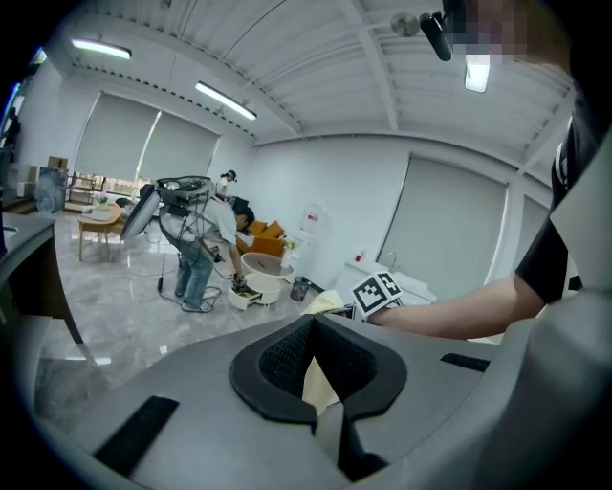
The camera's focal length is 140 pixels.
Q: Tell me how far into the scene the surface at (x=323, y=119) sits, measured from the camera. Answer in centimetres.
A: The depth is 212.8 centimetres.
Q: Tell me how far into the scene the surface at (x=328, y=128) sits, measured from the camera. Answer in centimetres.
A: The depth is 221.4 centimetres.
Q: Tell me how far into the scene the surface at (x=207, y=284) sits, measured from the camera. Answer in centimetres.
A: The depth is 143.2 centimetres.
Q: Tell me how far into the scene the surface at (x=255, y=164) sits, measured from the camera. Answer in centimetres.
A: The depth is 363.6 centimetres.
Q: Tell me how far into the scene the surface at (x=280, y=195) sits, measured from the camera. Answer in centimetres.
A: The depth is 294.9 centimetres.
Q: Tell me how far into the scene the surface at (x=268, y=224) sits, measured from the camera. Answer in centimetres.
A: The depth is 307.9 centimetres.
